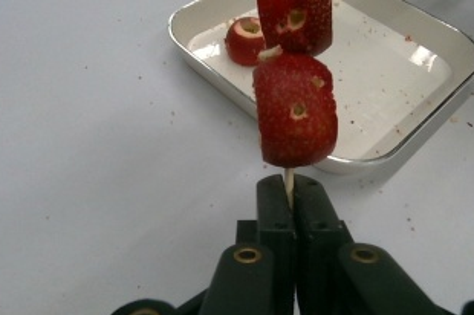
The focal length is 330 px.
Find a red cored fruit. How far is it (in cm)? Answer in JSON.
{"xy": [294, 80], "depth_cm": 7.9}
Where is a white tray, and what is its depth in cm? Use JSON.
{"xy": [401, 60], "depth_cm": 21.4}
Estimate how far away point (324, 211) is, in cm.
8.2
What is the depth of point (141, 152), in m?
0.161
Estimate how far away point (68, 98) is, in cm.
17.6
